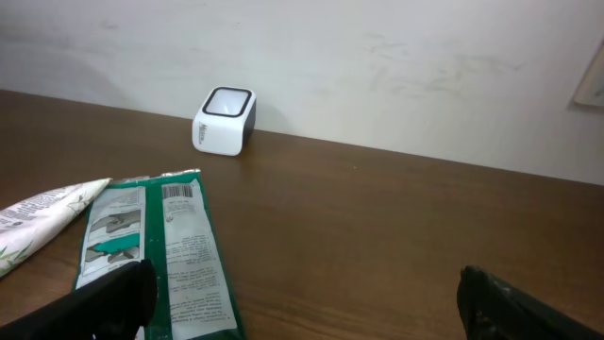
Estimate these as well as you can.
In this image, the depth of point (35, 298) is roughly 27.0 centimetres.
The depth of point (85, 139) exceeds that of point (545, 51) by 7.7 centimetres.
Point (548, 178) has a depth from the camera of 56.8 centimetres.
